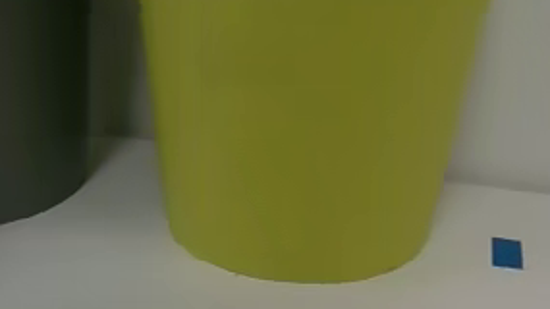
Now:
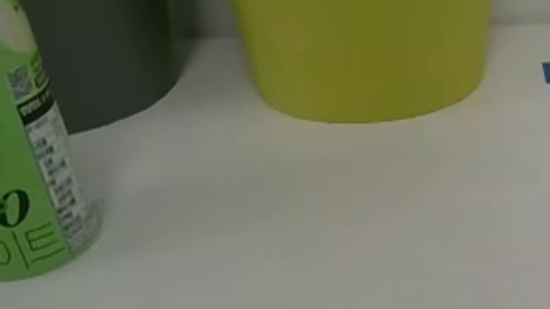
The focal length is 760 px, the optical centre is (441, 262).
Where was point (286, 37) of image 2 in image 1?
[207, 173]
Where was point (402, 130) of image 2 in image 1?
[322, 297]
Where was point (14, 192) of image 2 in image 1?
out of view
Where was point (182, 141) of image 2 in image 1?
[62, 268]
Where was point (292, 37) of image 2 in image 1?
[213, 174]
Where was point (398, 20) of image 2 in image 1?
[337, 177]
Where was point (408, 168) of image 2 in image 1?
out of view
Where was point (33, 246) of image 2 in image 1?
out of view
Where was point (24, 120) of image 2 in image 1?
out of view
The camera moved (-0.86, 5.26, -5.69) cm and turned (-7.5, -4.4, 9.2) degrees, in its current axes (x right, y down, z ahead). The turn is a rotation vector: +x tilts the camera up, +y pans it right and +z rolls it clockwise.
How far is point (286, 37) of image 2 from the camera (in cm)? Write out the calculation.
Same point in image 1: (207, 173)
Lens distortion: small
With the camera's turn undone = (207, 173) rotated by (7.5, 4.4, -9.2) degrees = (246, 108)
Parallax in y = 108 − 37 = 71 px
Pixels from centre = 108 − 262 = -154 px
Depth = (focal length × move down − pixels from centre × move ahead) / parallax = (760 × 5.26 − (-154) × (-5.69)) / 71 = (3997.6 − 876.26) / 71 = 3121.34 / 71 = 44.0 cm
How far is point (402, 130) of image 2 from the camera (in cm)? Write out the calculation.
Same point in image 1: (322, 297)
Lens distortion: small
With the camera's turn undone = (322, 297) rotated by (7.5, 4.4, -9.2) degrees = (380, 212)
Parallax in y = 212 − 130 = 82 px
Pixels from centre = 212 − 262 = -50 px
Depth = (focal length × move down − pixels from centre × move ahead) / parallax = (760 × 5.26 − (-50) × (-5.69)) / 82 = (3997.6 − 284.5) / 82 = 3713.1 / 82 = 45.3 cm
